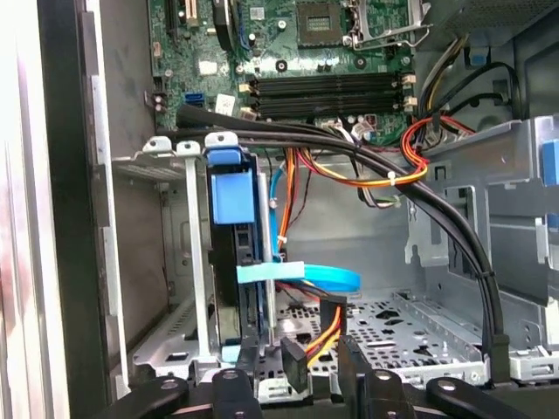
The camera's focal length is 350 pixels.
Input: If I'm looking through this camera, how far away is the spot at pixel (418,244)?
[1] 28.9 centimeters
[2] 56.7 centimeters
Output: 1
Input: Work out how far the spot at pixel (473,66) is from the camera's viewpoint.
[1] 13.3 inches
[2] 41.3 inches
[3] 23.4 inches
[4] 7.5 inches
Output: 1
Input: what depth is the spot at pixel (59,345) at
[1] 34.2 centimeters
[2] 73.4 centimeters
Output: 1
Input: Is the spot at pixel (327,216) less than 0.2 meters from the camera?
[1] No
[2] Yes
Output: 1
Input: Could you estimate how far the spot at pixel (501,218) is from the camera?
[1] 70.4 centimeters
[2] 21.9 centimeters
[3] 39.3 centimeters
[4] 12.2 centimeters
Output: 2
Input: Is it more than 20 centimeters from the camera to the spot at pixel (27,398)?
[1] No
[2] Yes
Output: 2
